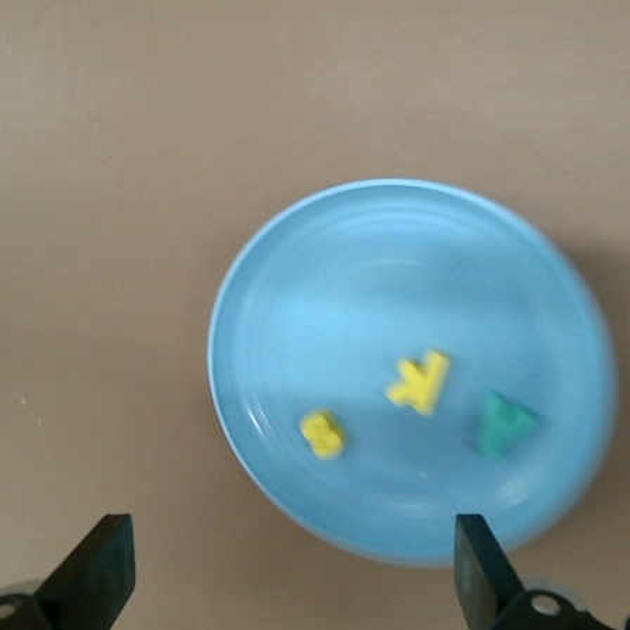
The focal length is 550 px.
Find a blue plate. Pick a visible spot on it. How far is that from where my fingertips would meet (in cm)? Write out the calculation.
Where the fingertips would meet: pixel (296, 525), depth: about 16.4 cm
Blue plate: pixel (369, 286), depth: about 27.8 cm
Ahead = object depth - fingertip depth = 27.8 - 16.4 = 11.4 cm
Right of the fingertips: about 3.0 cm
Down from the fingertips: about -7.9 cm
Distance = sqrt(ahead^2 + right^2 + down^2) = sqrt(11.4^2 + 3.0^2 + (-7.9)^2) = 14.2 cm
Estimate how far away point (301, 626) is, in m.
0.35
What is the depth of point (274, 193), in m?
0.29
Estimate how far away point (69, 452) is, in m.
0.37
